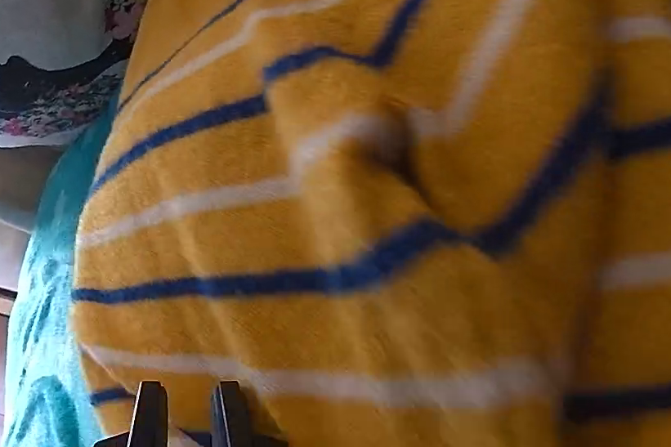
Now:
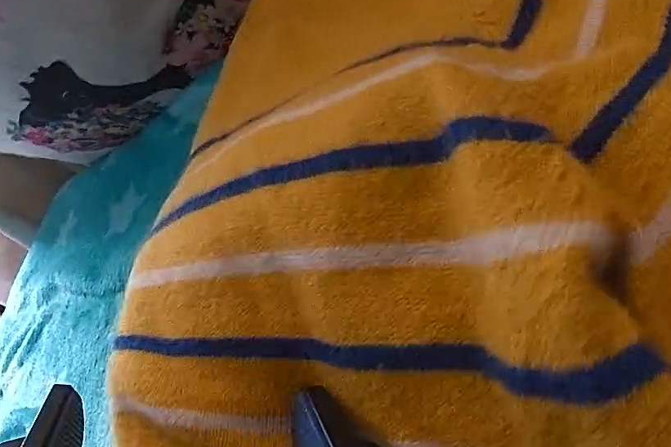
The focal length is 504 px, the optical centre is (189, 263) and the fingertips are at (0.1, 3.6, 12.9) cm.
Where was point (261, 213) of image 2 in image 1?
[153, 173]
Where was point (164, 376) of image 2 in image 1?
[106, 321]
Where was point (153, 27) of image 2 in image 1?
[92, 8]
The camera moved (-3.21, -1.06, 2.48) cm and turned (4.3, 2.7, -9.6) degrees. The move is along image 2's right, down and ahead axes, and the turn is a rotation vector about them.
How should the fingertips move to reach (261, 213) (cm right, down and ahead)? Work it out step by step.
In image 1: (153, 173)
Lens distortion: small
Corrected for the turn = (153, 173) rotated by (-4.3, -2.7, 9.6) degrees = (142, 204)
Disparity in x = 142 − 261 = -119 px
Pixels from centre = 142 − 189 = -47 px
Depth = (focal length × move right − pixels from centre × move ahead) ÷ disparity = (504 × (-3.21) − (-47) × 2.48) ÷ (-119) = (-1617.84 − (-116.56)) ÷ (-119) = -1501.28 ÷ (-119) = 12.6 cm
Right of the camera = (x − centre x) × depth ÷ focal length = (261 − 189) × 12.6 ÷ 504 = 1.8 cm
Down from the camera = (y − centre y) × depth ÷ focal length = (213 − 263) × 12.6 ÷ 504 = -1.2 cm
Offset = (right, down, depth) − fingertips = (1.8, -1.2, 12.6) − (0.1, 3.6, 12.9) = (1.7, -4.8, -0.3) cm
Is that point where the fingertips would close? no
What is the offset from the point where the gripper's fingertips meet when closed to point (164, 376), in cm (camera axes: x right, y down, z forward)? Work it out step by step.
In image 1: (106, 321)
Lens distortion: small
Corrected for the turn = (106, 321) rotated by (-4.3, -2.7, 9.6) degrees = (69, 343)
Disparity in x = 69 − 164 = -95 px
Pixels from centre = 69 − 189 = -120 px
Depth = (focal length × move right − pixels from centre × move ahead) ÷ disparity = (504 × (-3.21) − (-120) × 2.48) ÷ (-95) = (-1617.84 − (-297.6)) ÷ (-95) = -1320.24 ÷ (-95) = 13.9 cm
Right of the camera = (x − centre x) × depth ÷ focal length = (164 − 189) × 13.9 ÷ 504 = -0.7 cm
Down from the camera = (y − centre y) × depth ÷ focal length = (376 − 263) × 13.9 ÷ 504 = 3.1 cm
Offset = (right, down, depth) − fingertips = (-0.7, 3.1, 13.9) − (0.1, 3.6, 12.9) = (-0.8, -0.5, 1.0) cm
Is that point where the fingertips would close? maybe
